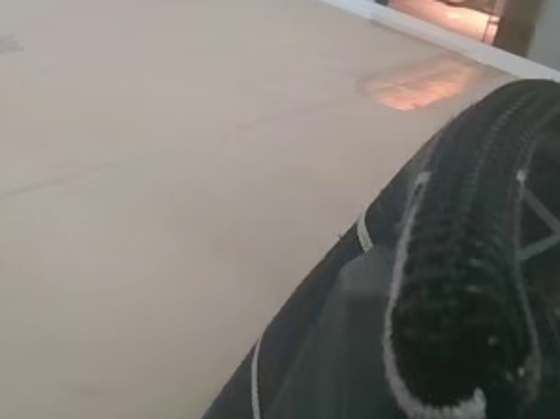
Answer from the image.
Along the camera's viewing axis, the point at (158, 282) is 25.6 centimetres out.
The straight-line distance between the point at (498, 384) and the point at (158, 282) is 20.5 centimetres.
Weighing the point at (433, 106) against the point at (547, 401) for camera distance, the nearer is the point at (547, 401).
A string stretched from the point at (17, 357) to the point at (433, 106) would measure 37.3 centimetres.
Along the camera's viewing axis, the point at (100, 372) is 20.8 centimetres out.
